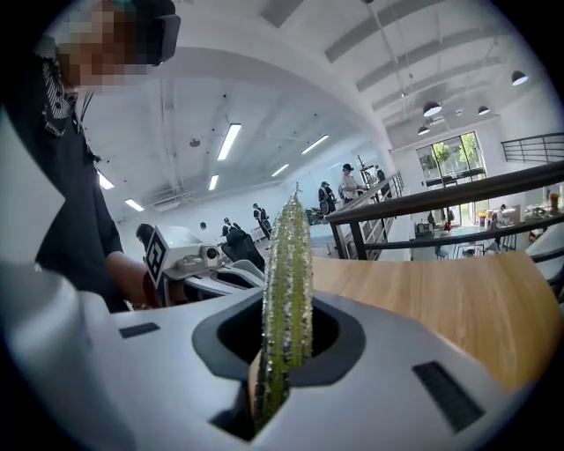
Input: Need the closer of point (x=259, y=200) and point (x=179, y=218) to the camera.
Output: point (x=179, y=218)
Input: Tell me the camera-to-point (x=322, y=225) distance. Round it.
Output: 1.7 m
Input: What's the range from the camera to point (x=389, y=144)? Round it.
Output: 4.7 m
